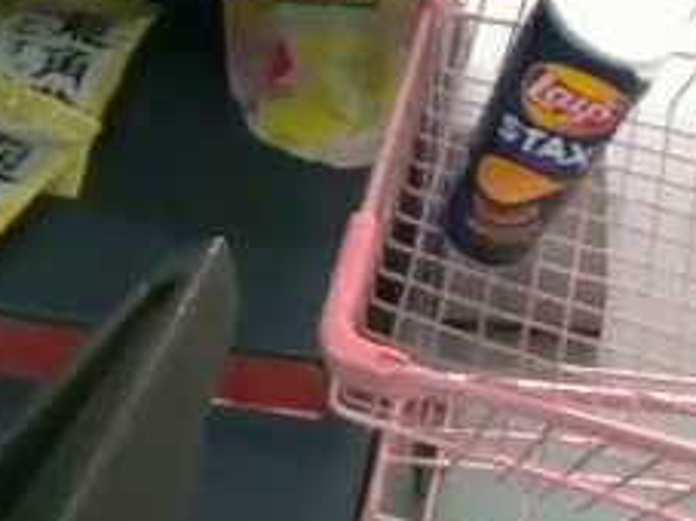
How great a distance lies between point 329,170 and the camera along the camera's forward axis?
0.758 meters

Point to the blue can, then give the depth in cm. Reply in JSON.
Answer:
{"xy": [553, 121], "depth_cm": 48.4}

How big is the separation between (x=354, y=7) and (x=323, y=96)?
6.9 cm

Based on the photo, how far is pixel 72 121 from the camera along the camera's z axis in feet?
2.491

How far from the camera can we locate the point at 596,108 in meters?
0.469

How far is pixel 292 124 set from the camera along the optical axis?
2.428 feet

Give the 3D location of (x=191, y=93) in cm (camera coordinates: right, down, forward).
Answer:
(-11.2, -12.3, 79.4)

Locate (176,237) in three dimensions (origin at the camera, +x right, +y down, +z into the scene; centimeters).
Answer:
(-11.5, -1.5, 73.6)

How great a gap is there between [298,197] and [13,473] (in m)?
0.659

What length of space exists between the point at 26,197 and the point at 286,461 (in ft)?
1.422

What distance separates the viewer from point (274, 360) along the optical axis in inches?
27.02

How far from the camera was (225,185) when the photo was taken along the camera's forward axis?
75.4cm

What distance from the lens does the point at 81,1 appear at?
2.700 feet

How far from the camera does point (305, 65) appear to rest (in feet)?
2.337

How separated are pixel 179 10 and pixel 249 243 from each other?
0.715ft
